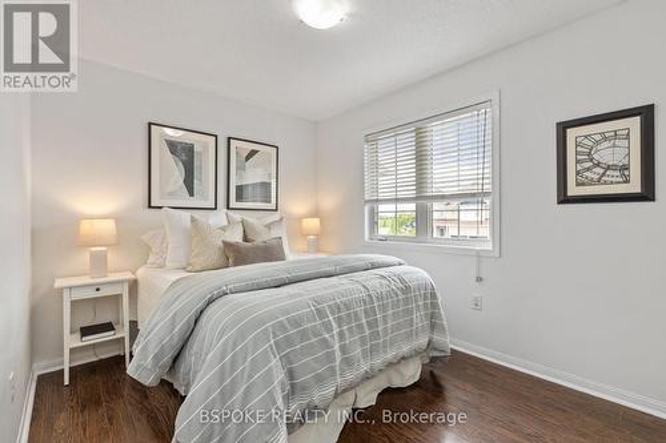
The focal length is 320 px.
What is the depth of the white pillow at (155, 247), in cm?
272.1
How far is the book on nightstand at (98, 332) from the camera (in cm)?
238.1
